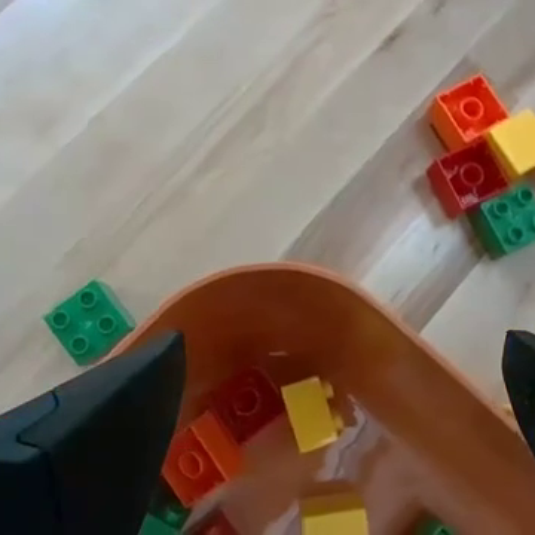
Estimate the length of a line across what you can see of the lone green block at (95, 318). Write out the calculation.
Physical size ≈ 3.3 cm
Edges: (62, 344), (118, 302)
Apparent size = √((118 - 62)² + (344 - 302)²) = 70 px
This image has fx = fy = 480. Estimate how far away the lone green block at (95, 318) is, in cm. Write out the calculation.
Depth = focal length × physical size / apparent size = 480 × 3.3 / 70 = 22.6 cm
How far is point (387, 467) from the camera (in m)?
0.259
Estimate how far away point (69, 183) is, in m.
0.271
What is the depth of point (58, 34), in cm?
28.4
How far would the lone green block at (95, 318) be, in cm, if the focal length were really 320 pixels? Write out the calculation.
Depth = focal length × physical size / apparent size = 320 × 3.3 / 70 = 15.1 cm
